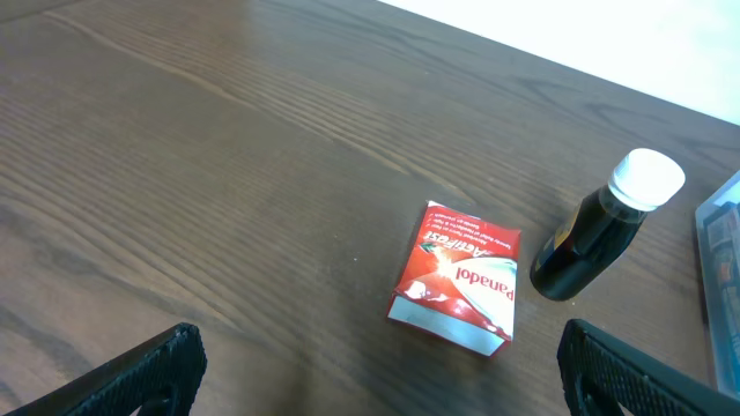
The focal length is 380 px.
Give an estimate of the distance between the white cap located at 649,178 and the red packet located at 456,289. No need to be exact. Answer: 5 inches
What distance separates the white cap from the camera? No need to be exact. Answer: 8 inches
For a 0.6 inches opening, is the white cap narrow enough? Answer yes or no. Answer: No
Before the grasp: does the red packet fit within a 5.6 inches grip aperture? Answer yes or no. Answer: Yes
